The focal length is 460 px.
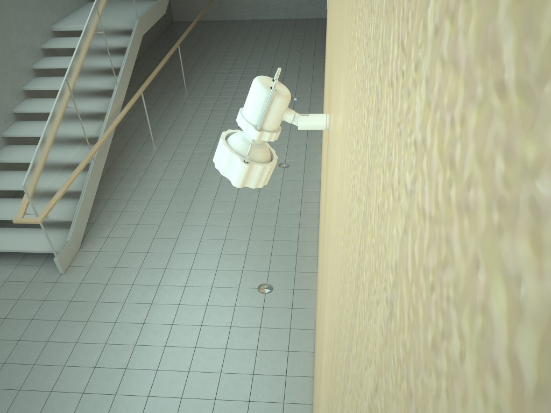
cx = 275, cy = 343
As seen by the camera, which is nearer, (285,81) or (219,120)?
(219,120)

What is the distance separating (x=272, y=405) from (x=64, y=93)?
463cm

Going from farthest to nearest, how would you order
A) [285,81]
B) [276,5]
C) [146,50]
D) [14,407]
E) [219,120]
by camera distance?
[276,5] > [146,50] > [285,81] > [219,120] > [14,407]

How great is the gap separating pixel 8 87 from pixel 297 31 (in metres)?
8.98

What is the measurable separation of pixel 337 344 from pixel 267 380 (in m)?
4.22

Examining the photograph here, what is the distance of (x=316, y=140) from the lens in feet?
26.3

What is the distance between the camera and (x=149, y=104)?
945 cm

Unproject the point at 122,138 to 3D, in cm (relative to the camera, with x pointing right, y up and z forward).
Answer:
(-280, 375, 837)

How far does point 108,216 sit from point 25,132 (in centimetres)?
183

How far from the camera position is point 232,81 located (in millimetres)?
10228

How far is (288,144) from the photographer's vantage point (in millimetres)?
7956

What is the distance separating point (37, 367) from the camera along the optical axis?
4654 millimetres

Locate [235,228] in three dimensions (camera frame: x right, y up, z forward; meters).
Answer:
(-0.54, 1.56, 6.23)

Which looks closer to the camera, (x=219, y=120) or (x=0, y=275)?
(x=0, y=275)

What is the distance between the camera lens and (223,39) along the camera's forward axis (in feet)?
41.2

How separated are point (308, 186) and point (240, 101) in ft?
12.4

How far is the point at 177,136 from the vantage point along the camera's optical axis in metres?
8.35

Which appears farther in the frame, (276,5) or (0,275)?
(276,5)

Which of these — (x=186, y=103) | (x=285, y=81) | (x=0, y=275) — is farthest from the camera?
(x=285, y=81)

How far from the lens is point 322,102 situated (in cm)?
920

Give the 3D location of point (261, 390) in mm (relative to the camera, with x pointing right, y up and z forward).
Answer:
(-136, -447, 4354)

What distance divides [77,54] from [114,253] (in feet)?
8.37

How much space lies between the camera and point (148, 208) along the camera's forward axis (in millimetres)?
6673
